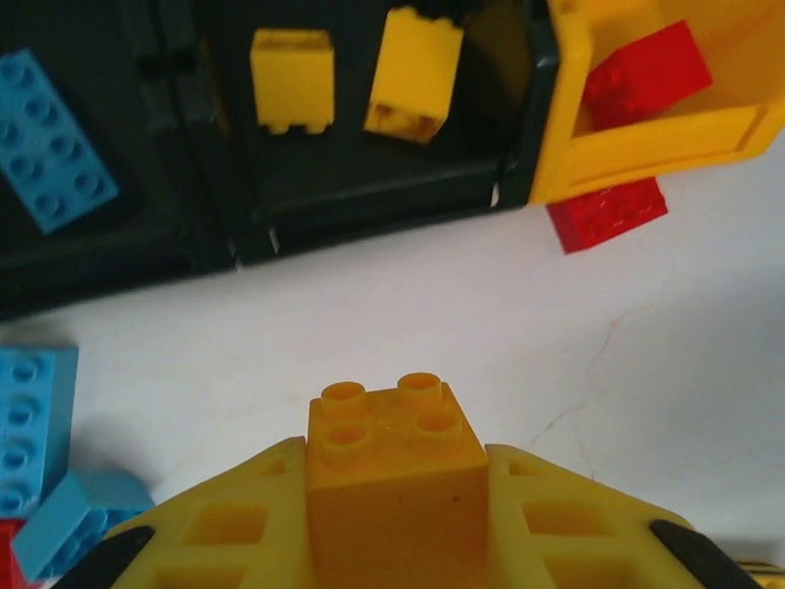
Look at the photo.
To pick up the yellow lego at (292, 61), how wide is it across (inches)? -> Around 1.3in, I'd say.
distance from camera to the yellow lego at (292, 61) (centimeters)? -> Around 18.7cm.
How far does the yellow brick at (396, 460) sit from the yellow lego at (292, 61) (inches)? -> 6.5in
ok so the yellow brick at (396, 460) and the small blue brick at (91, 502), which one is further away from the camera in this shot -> The small blue brick.
